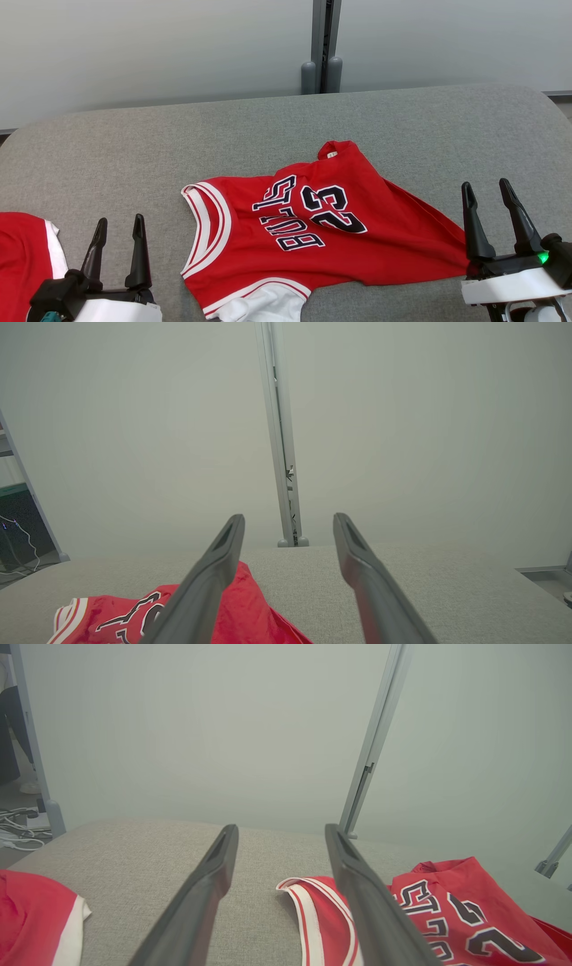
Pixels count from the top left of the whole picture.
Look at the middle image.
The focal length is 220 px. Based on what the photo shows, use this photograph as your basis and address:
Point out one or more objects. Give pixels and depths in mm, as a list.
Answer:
- jersey (250, 608): 254 mm

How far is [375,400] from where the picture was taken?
2.091ft

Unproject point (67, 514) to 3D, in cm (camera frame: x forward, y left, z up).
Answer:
(84.7, 84.6, -12.3)

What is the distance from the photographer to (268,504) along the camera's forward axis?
0.753 metres

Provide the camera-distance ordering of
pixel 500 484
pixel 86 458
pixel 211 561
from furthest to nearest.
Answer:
pixel 86 458 → pixel 500 484 → pixel 211 561

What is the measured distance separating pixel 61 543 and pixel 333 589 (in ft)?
3.760

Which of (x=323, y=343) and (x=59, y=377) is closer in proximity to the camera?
(x=323, y=343)

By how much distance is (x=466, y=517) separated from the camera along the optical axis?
69.5 centimetres

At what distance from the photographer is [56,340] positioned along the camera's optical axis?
0.674 metres

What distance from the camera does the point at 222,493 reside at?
759mm

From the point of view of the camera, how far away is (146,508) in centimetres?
80.4

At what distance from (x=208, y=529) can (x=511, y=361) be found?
3.426ft

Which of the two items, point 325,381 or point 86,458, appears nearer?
point 325,381

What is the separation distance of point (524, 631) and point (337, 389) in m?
0.613

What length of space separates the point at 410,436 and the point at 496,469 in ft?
0.921

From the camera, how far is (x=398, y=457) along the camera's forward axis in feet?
2.205

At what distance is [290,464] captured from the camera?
2.359ft

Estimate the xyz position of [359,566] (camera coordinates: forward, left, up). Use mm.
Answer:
(75, -26, -29)
